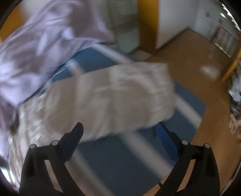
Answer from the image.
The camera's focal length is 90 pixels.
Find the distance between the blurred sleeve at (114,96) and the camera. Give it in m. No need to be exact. Estimated at 0.18 meters.
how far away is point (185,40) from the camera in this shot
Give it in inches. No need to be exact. Roughly 58 inches.
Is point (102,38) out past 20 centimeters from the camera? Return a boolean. true
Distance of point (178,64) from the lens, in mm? It's about 1155 millimeters away.
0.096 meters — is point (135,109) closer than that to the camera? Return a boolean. false
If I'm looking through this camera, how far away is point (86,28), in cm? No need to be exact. Depth: 29 centimeters.
